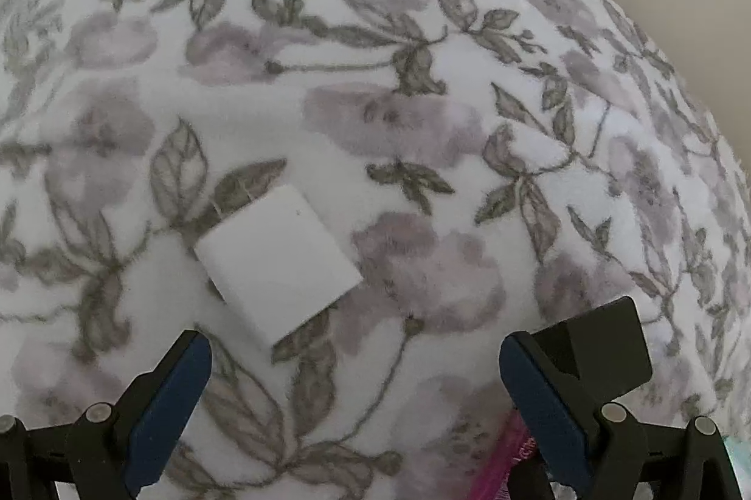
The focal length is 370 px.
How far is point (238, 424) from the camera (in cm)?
12.0
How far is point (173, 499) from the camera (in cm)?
10.6
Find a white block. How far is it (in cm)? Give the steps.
Pixel: (278, 260)
Edges: (236, 211), (314, 316)
Size in pixels = √((314 − 236)² + (316 − 211)²) = 131 px
True size ≈ 4.1 cm
Depth = focal length × true size / size in pixels = 370 × 4.1 / 131 = 11.6 cm
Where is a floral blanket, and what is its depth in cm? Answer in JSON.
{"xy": [416, 118], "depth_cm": 14.6}
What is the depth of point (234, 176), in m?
0.14
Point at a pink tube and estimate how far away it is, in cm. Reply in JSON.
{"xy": [488, 488], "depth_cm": 11.9}
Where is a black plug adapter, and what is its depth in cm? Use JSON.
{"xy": [604, 349], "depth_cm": 11.4}
